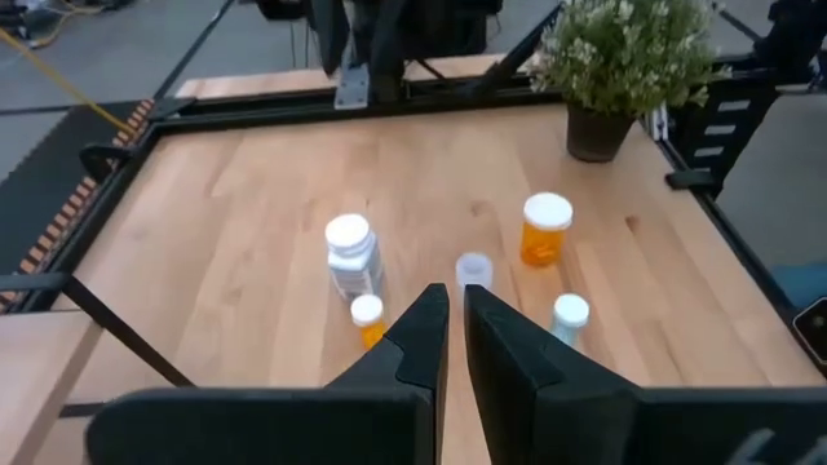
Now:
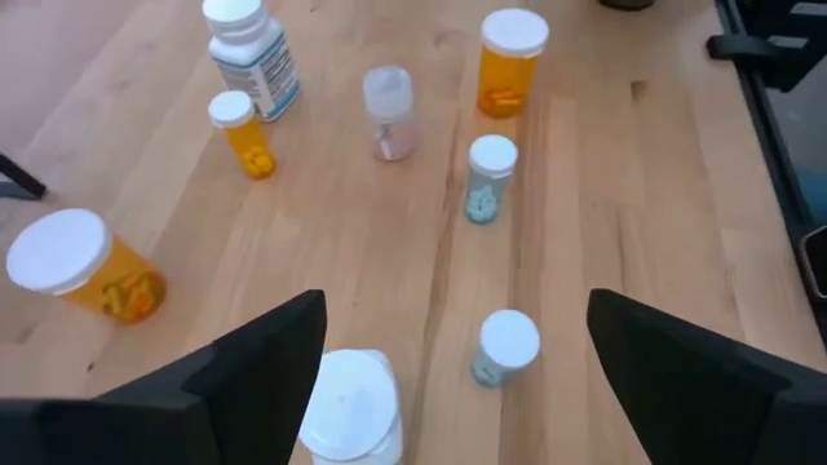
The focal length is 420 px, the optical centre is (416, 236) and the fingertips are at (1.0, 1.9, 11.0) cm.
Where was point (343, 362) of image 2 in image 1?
out of view
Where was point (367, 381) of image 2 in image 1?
out of view
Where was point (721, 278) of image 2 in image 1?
[748, 359]
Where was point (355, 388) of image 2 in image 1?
out of view
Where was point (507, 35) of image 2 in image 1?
[544, 216]
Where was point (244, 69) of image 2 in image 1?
[358, 273]
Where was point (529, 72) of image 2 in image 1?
[561, 235]
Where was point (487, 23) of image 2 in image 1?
[528, 209]
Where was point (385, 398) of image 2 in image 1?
out of view
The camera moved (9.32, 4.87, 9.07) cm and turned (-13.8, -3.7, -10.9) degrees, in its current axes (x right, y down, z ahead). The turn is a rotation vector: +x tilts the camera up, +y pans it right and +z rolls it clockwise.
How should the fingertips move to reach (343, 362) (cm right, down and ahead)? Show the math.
In image 1: out of view, so can't triangulate
Depth ≈ 15.8 cm
Right of the camera = (x - centre x) * depth / focal length = (343 - 416) * 15.8 / 420 = -2.7 cm
Down from the camera = (y - centre y) * depth / focal length = (362 - 236) * 15.8 / 420 = 4.7 cm
Offset = (right, down, depth) - fingertips = (-2.7, 4.7, 15.8) - (1.0, 1.9, 11.0) = (-3.7, 2.8, 4.8) cm
Between the fingers? no
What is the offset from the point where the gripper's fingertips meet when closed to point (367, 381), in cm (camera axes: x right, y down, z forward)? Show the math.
In image 1: out of view, so can't triangulate
Depth ≈ 15.5 cm
Right of the camera = (x - centre x) * depth / focal length = (367 - 416) * 15.5 / 420 = -1.8 cm
Down from the camera = (y - centre y) * depth / focal length = (381 - 236) * 15.5 / 420 = 5.4 cm
Offset = (right, down, depth) - fingertips = (-1.8, 5.4, 15.5) - (1.0, 1.9, 11.0) = (-2.8, 3.5, 4.5) cm
Between the fingers? no
